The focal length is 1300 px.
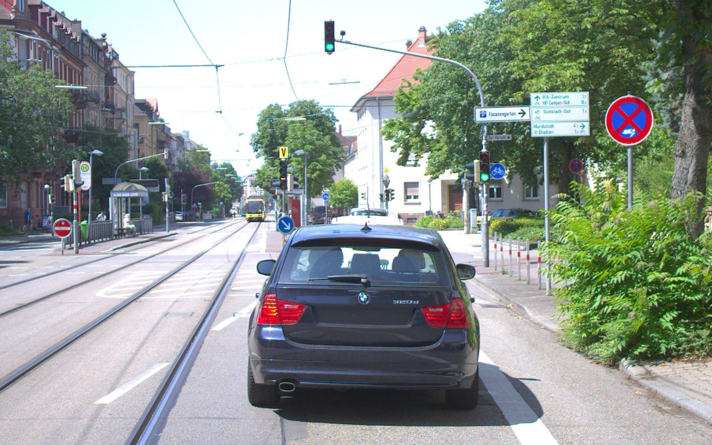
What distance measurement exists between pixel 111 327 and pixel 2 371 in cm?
440

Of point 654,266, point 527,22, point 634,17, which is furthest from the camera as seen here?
point 527,22

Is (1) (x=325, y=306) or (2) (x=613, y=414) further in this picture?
(2) (x=613, y=414)

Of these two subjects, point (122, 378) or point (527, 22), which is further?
point (527, 22)

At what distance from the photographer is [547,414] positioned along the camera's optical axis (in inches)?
397

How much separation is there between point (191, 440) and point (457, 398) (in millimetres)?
2370

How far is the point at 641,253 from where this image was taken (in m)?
14.1

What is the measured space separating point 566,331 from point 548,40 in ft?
88.7

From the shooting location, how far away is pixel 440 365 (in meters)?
8.95

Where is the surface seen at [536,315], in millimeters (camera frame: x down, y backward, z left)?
(1448, -20432, -2841)

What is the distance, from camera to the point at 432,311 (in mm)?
8996

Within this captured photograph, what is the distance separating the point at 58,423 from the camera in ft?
30.3

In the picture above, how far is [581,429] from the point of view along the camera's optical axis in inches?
374

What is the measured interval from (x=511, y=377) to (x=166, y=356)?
356cm

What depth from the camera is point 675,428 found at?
960cm

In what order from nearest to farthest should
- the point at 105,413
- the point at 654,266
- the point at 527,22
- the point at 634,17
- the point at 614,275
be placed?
1. the point at 105,413
2. the point at 654,266
3. the point at 614,275
4. the point at 634,17
5. the point at 527,22

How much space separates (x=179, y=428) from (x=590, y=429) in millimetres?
2977

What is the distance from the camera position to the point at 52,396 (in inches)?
421

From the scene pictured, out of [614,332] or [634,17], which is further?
[634,17]

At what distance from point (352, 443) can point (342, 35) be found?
26208 mm

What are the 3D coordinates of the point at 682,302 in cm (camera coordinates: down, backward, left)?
(81, -1324, -333)

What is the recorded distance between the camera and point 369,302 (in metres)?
8.97

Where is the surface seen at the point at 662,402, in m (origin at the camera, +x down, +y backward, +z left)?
(1.57, -11.39, -2.69)
